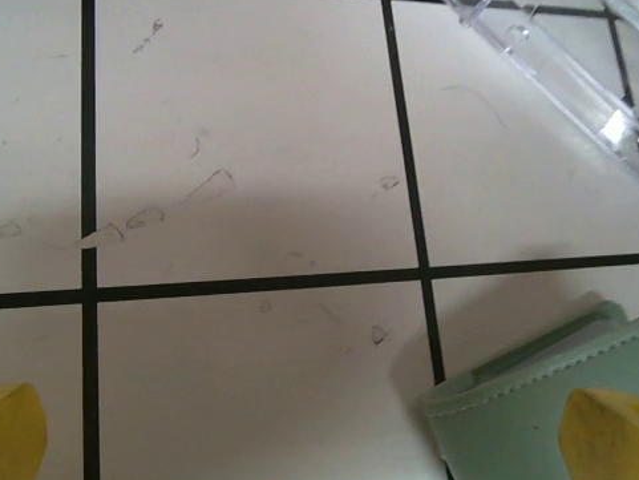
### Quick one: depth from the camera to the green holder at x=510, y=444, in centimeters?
13.8 centimetres.

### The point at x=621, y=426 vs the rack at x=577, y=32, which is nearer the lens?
The point at x=621, y=426.

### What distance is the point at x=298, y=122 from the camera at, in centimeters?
16.6 centimetres.

